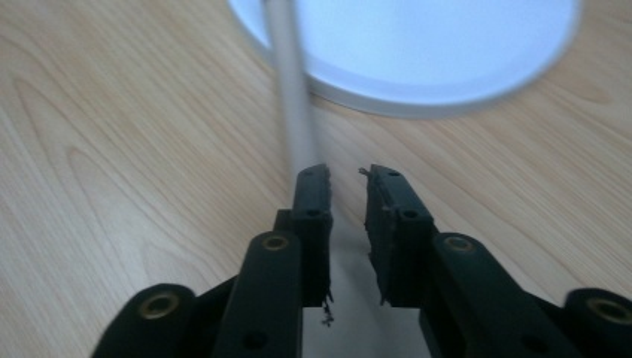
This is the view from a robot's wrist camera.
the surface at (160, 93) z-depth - 16 centimetres
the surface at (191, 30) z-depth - 17 centimetres
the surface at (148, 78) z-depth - 16 centimetres
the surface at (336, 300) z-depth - 12 centimetres
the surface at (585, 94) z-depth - 18 centimetres
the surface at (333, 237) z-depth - 14 centimetres
